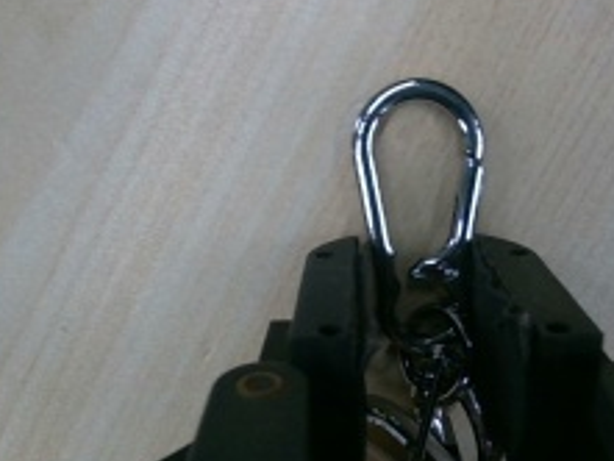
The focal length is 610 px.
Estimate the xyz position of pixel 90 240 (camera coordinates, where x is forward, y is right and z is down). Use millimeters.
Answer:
(113, -39, 2)

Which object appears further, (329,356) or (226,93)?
(226,93)

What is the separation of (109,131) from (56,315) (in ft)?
0.118

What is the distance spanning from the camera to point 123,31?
0.347ft

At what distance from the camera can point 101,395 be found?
0.119m

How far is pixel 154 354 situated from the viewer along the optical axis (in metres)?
0.116

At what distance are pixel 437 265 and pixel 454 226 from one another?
0.012 metres

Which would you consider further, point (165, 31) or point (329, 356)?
point (165, 31)

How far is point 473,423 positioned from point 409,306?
20 mm

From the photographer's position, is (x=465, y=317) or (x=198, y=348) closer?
(x=465, y=317)

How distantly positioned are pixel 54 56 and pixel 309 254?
5.5 centimetres

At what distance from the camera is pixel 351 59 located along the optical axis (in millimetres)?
102

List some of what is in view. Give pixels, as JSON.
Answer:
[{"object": "carabiner keyring", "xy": [420, 195]}]

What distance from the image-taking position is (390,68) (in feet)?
0.335

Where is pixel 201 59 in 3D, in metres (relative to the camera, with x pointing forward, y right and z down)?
(0.105, -0.018, -0.029)

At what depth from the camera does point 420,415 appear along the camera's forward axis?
0.086 metres

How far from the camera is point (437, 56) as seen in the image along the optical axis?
0.101 m

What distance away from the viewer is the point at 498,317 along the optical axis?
7.6cm
